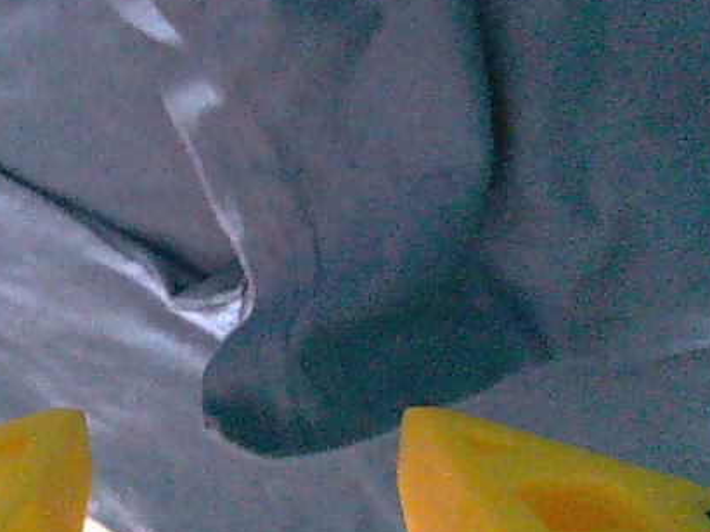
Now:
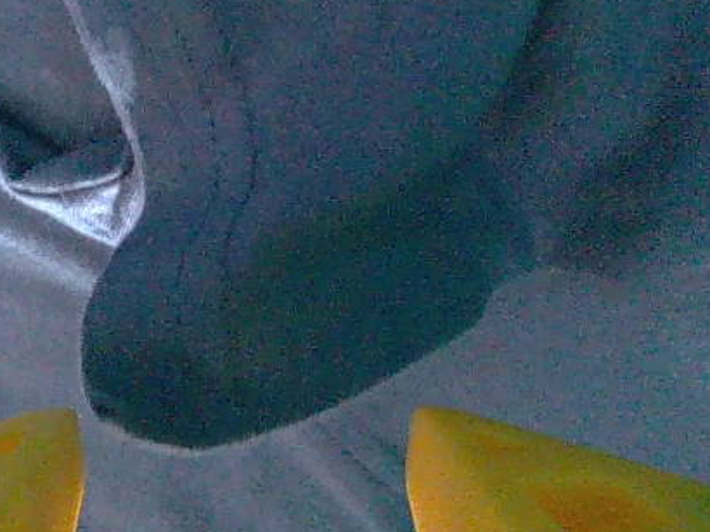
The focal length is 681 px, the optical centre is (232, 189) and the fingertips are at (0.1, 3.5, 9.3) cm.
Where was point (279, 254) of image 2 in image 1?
[333, 336]
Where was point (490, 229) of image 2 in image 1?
[506, 323]
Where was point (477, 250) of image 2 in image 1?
[495, 337]
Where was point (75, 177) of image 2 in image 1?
[213, 295]
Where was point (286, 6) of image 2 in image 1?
[334, 175]
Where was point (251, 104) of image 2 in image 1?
[316, 238]
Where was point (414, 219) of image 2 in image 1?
[439, 314]
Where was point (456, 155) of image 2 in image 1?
[465, 268]
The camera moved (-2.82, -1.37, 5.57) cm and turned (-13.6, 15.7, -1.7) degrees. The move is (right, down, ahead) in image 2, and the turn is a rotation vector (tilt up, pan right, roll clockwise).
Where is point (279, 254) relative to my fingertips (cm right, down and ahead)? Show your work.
Match in image 1: (333, 336)
Lens distortion: small
Corrected for the turn = (333, 336) rotated by (13.6, -15.7, 1.7) degrees = (142, 171)
Disparity in x = 142 - 279 = -137 px
Pixels from centre = 142 - 232 = -90 px
Depth = (focal length * move right - pixels from centre * move ahead) / disparity = (681 * (-2.82) - (-90) * 5.57) / (-137) = (-1920.42 - (-501.3)) / (-137) = -1419.12 / (-137) = 10.4 cm
Right of the camera = (x - centre x) * depth / focal length = (279 - 232) * 10.4 / 681 = 0.7 cm
Down from the camera = (y - centre y) * depth / focal length = (254 - 189) * 10.4 / 681 = 1.0 cm
Offset = (right, down, depth) - fingertips = (0.7, 1.0, 10.4) - (0.1, 3.5, 9.3) = (0.6, -2.5, 1.1) cm
Would closing now pinch that exact spot? no
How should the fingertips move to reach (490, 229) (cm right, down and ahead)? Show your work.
Match in image 1: (506, 323)
Lens distortion: small
Corrected for the turn = (506, 323) rotated by (13.6, -15.7, 1.7) degrees = (301, 160)
Disparity in x = 301 - 490 = -189 px
Pixels from centre = 301 - 232 = 69 px
Depth = (focal length * move right - pixels from centre * move ahead) / disparity = (681 * (-2.82) - 69 * 5.57) / (-189) = (-1920.42 - 384.33) / (-189) = -2304.75 / (-189) = 12.2 cm
Right of the camera = (x - centre x) * depth / focal length = (490 - 232) * 12.2 / 681 = 4.6 cm
Down from the camera = (y - centre y) * depth / focal length = (229 - 189) * 12.2 / 681 = 0.7 cm
Offset = (right, down, depth) - fingertips = (4.6, 0.7, 12.2) - (0.1, 3.5, 9.3) = (4.5, -2.8, 2.9) cm
Would closing now pinch that exact spot? no
